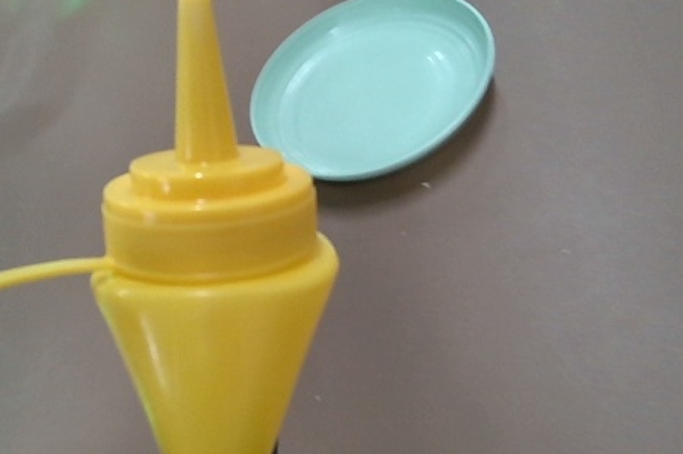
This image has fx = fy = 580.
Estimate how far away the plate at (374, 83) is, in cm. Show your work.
Physical size ~ 19.7 cm
Edge pixels: (258, 141), (488, 27)
Size in pixels = sqrt((488 - 258)**2 + (141 - 27)**2) = 257 px
Depth = focal length * physical size / size in pixels = 580 * 19.7 / 257 = 44.5 cm
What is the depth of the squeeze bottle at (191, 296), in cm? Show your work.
Physical size ~ 4.3 cm
Edge pixels: (110, 328), (329, 245)
Size in pixels = sqrt((329 - 110)**2 + (328 - 245)**2) = 234 px
Depth = focal length * physical size / size in pixels = 580 * 4.3 / 234 = 10.7 cm
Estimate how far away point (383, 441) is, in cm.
33.3
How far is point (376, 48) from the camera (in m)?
0.498
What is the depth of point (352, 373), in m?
0.362
